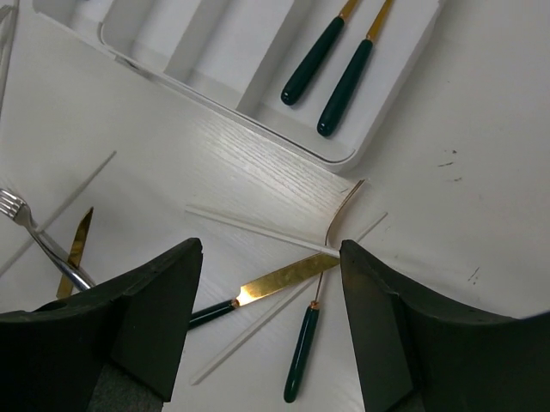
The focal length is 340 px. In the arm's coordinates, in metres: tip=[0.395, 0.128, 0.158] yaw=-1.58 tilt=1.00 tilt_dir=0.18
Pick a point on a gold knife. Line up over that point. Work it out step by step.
Gold knife: pixel (310, 266)
Going straight down, the gripper lands at: (321, 242)
Gap right in the image ≈ -0.010 m
Gap up in the image ≈ -0.019 m
Image right, in the arm's axes = (cos(yaw), sin(yaw)) = (cos(-1.58), sin(-1.58)) = (-0.009, -1.000)
Image up, in the arm's axes = (-sin(yaw), cos(yaw)) = (1.000, -0.009)
Move = gap right · image right + gap up · image up = -0.010 · (-0.009, -1.000) + (-0.019) · (1.000, -0.009) = (-0.019, 0.010) m
New position = tip + move = (0.395, 0.128) + (-0.019, 0.010) = (0.376, 0.138) m
Distance to move = √((-0.019)² + 0.010²) = 0.021 m
Lined up before the move (within 0.02 m)? 0.021 ≥ 0.02, so no
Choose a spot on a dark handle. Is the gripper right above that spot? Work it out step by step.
Dark handle: pixel (298, 81)
Going straight down, the gripper lands at: (321, 242)
Gap right in the image ≈ -0.015 m
Gap up in the image ≈ 0.133 m
Image right, in the arm's axes = (cos(yaw), sin(yaw)) = (cos(-1.58), sin(-1.58)) = (-0.009, -1.000)
Image up, in the arm's axes = (-sin(yaw), cos(yaw)) = (1.000, -0.009)
Move = gap right · image right + gap up · image up = -0.015 · (-0.009, -1.000) + 0.133 · (1.000, -0.009) = (0.133, 0.014) m
New position = tip + move = (0.395, 0.128) + (0.133, 0.014) = (0.528, 0.142) m
Distance to move = √(0.133² + 0.014²) = 0.134 m
Lined up (within 0.02 m)? 0.134 ≥ 0.02, so no
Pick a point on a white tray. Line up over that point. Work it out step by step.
White tray: pixel (228, 53)
Going straight down, the gripper lands at: (321, 242)
Gap right in the image ≈ -0.087 m
Gap up in the image ≈ 0.176 m
Image right, in the arm's axes = (cos(yaw), sin(yaw)) = (cos(-1.58), sin(-1.58)) = (-0.009, -1.000)
Image up, in the arm's axes = (-sin(yaw), cos(yaw)) = (1.000, -0.009)
Move = gap right · image right + gap up · image up = -0.087 · (-0.009, -1.000) + 0.176 · (1.000, -0.009) = (0.177, 0.085) m
New position = tip + move = (0.395, 0.128) + (0.177, 0.085) = (0.572, 0.213) m
Distance to move = √(0.177² + 0.085²) = 0.196 m
Lined up before the move (within 0.02 m)? 0.196 ≥ 0.02, so no
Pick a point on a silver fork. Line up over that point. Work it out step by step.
Silver fork: pixel (14, 206)
Going straight down, the gripper lands at: (321, 242)
Gap right in the image ≈ -0.360 m
Gap up in the image ≈ 0.039 m
Image right, in the arm's axes = (cos(yaw), sin(yaw)) = (cos(-1.58), sin(-1.58)) = (-0.009, -1.000)
Image up, in the arm's axes = (-sin(yaw), cos(yaw)) = (1.000, -0.009)
Move = gap right · image right + gap up · image up = -0.360 · (-0.009, -1.000) + 0.039 · (1.000, -0.009) = (0.042, 0.360) m
New position = tip + move = (0.395, 0.128) + (0.042, 0.360) = (0.437, 0.488) m
Distance to move = √(0.042² + 0.360²) = 0.362 m
Lined up before the move (within 0.02 m)? 0.362 ≥ 0.02, so no
